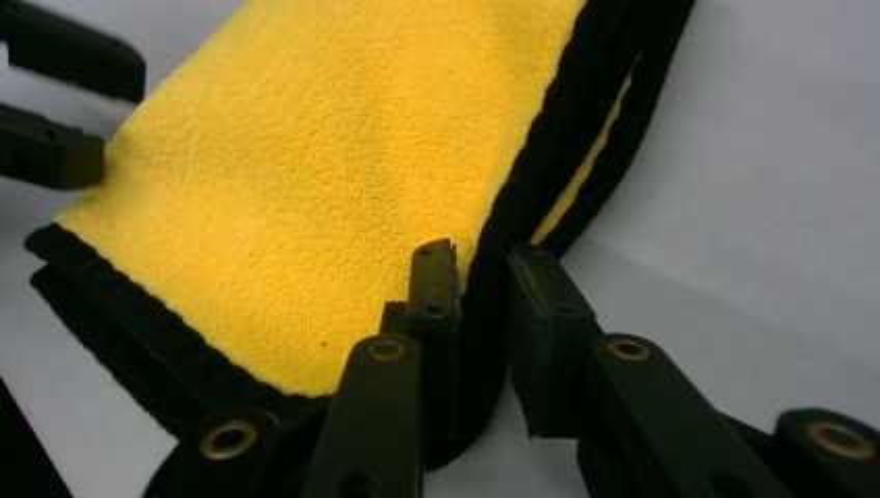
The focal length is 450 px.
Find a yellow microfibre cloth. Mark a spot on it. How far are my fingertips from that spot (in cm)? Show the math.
Where the fingertips would meet: at (474, 274), depth ≈ 11.2 cm
Yellow microfibre cloth: at (364, 129), depth ≈ 12.0 cm
Ahead = object depth - fingertip depth = 12.0 - 11.2 = 0.8 cm
Right of the fingertips ≈ -2.9 cm
Down from the fingertips ≈ -3.8 cm
Total distance = √(ahead² + right² + down²) = √(0.8² + (-2.9)² + (-3.8)²) = 4.8 cm
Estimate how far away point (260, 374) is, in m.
0.097
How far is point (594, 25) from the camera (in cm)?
12.9
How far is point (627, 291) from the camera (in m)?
0.116
